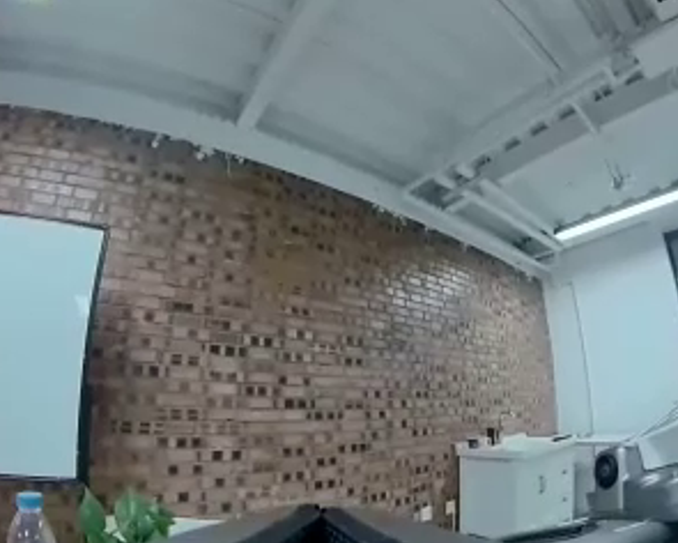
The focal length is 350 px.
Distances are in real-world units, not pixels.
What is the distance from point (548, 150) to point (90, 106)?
294.1 centimetres

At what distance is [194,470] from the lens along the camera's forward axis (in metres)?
1.287

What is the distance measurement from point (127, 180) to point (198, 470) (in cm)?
146.2

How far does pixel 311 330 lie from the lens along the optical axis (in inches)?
74.53

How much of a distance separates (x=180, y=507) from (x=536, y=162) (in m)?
3.151

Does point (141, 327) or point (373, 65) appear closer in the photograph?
point (141, 327)

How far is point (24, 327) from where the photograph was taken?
0.902 m

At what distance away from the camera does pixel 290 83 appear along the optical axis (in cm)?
211.6

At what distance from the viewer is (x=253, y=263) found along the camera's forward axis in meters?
1.842

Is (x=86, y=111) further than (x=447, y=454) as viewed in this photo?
No

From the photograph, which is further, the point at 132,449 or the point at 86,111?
the point at 86,111

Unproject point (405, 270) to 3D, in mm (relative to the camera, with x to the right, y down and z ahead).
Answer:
(482, -15, 2516)

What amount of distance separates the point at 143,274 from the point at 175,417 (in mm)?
678

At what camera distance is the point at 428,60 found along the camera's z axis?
1975 mm

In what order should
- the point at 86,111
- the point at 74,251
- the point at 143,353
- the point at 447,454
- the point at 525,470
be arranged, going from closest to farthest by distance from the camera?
the point at 74,251 → the point at 143,353 → the point at 86,111 → the point at 525,470 → the point at 447,454

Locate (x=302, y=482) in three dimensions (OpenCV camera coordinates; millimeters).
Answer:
(-182, 1060, 1537)

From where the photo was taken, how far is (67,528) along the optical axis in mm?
917

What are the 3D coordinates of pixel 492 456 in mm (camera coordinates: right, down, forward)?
(1047, 1189, 1985)

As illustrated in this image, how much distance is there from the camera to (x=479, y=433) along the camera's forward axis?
7.926ft

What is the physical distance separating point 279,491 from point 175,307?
103.3 cm

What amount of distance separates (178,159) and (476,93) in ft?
6.199

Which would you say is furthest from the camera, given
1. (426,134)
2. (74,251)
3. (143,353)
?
(426,134)

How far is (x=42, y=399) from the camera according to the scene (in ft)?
2.817
